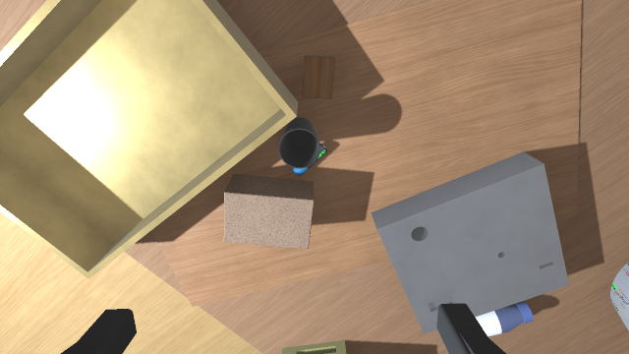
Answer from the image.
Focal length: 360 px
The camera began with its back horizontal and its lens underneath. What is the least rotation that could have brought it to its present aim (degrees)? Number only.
23

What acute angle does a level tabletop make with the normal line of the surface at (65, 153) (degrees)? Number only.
90

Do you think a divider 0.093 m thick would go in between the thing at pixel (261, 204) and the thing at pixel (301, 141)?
no

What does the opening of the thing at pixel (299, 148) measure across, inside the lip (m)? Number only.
0.043

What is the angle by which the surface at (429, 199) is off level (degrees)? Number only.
90

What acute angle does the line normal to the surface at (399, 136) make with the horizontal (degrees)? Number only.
90

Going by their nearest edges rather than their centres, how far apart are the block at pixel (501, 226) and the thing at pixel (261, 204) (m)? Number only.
0.086

